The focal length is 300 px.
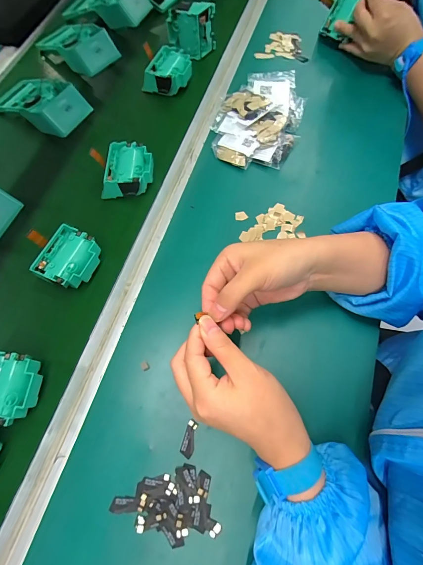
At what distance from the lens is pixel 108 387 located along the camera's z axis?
34.9 cm

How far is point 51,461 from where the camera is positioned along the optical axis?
1.078ft

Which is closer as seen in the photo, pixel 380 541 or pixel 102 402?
pixel 380 541

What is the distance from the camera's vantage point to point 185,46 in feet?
1.837

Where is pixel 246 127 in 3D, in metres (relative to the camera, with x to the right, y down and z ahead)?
(0.055, -0.245, 0.477)

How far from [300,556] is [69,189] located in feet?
1.699

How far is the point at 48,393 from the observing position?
36.2 centimetres

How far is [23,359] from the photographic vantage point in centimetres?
33.8

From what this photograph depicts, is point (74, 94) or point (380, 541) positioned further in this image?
point (74, 94)

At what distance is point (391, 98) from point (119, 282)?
0.556 meters

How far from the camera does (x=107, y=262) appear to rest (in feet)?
1.394

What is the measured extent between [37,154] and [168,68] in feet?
0.877

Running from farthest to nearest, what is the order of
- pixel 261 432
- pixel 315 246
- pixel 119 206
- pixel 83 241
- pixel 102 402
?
pixel 119 206
pixel 83 241
pixel 102 402
pixel 315 246
pixel 261 432

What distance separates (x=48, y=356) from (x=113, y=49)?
534 mm

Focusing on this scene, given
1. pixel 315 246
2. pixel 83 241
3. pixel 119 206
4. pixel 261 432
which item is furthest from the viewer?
pixel 119 206

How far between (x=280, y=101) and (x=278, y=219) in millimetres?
224

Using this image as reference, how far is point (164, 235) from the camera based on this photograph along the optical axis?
430 millimetres

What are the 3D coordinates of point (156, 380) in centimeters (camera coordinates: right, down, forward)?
(-6.6, 11.6, 35.4)

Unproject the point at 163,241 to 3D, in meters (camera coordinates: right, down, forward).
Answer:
(-0.069, -0.058, 0.427)

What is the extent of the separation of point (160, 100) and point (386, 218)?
0.437 meters

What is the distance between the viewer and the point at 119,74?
0.581 meters

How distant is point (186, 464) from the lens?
0.318 m

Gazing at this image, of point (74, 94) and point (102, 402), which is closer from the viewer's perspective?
point (102, 402)
